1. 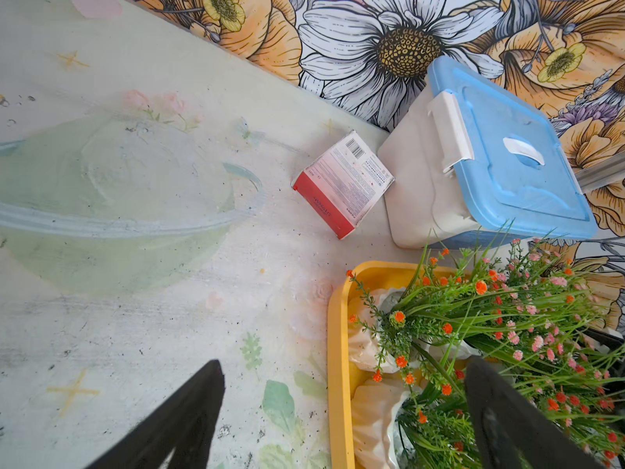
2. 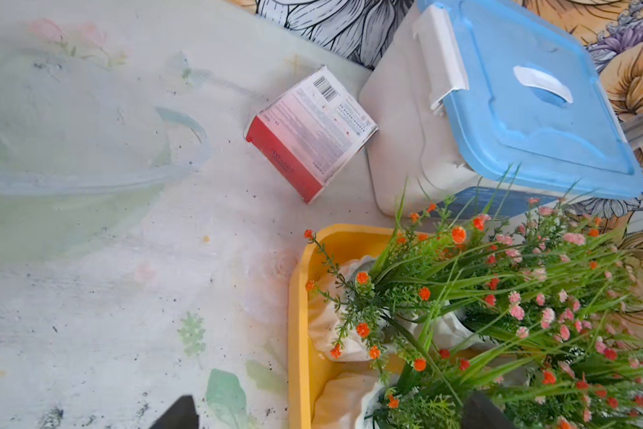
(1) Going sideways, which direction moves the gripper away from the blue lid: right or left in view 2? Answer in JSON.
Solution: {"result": "left"}
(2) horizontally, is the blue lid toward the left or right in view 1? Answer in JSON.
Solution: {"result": "right"}
